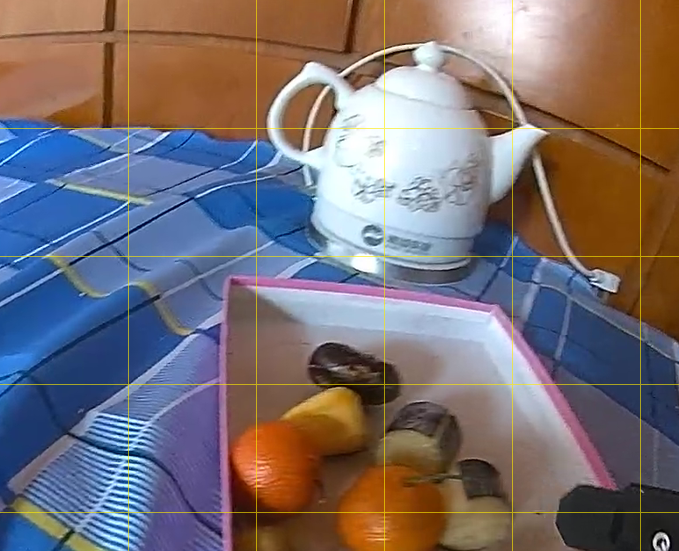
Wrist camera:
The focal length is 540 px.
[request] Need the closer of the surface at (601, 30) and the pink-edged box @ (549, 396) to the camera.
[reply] the pink-edged box @ (549, 396)
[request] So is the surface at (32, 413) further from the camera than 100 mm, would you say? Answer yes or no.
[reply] yes
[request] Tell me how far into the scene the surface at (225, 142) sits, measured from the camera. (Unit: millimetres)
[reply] ~711 mm
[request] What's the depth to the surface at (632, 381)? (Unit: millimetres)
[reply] ~404 mm
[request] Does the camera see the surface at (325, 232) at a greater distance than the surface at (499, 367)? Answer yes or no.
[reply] yes
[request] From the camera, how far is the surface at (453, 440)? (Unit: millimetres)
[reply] ~232 mm
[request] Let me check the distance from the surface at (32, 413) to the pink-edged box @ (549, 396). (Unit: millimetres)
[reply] ~277 mm
